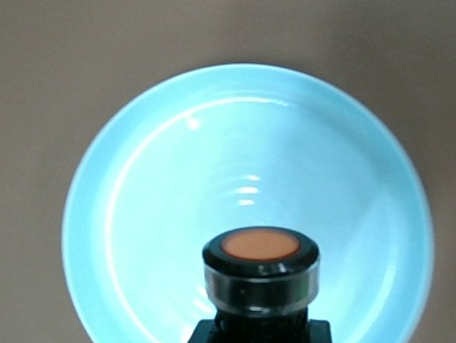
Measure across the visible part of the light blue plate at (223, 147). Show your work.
Actual span ≈ 18.4 cm
Edge pixels: (63, 222), (428, 217)
Span in the image = √((428 − 63)² + (222 − 217)²) = 365 px
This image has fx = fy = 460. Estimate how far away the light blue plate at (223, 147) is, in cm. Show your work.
Depth = focal length × actual span / span in the image = 460 × 18.4 / 365 = 23.2 cm
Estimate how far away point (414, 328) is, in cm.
23.6
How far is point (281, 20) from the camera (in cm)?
23.9
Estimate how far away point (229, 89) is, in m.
0.23
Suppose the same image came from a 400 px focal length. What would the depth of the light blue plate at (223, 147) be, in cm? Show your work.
Depth = focal length × actual span / span in the image = 400 × 18.4 / 365 = 20.2 cm
